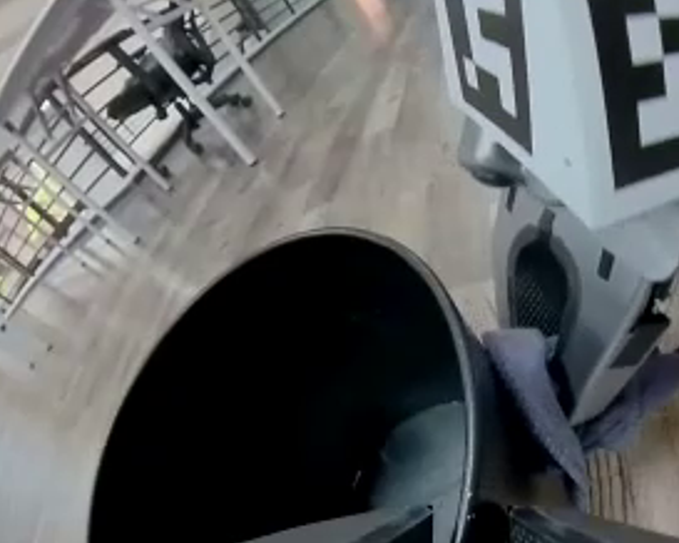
the spot at pixel (272, 145) observed depth: 4.2 ft
the spot at pixel (232, 73) depth value: 11.2 ft
the spot at pixel (476, 128) → the spot at pixel (232, 73) length: 12.7 ft
camera depth of the spot at pixel (128, 267): 4.8 ft
sensor-to-spot at pixel (618, 188) distance: 0.2 ft
the spot at pixel (220, 170) depth beyond the spot at pixel (647, 220): 4.6 ft
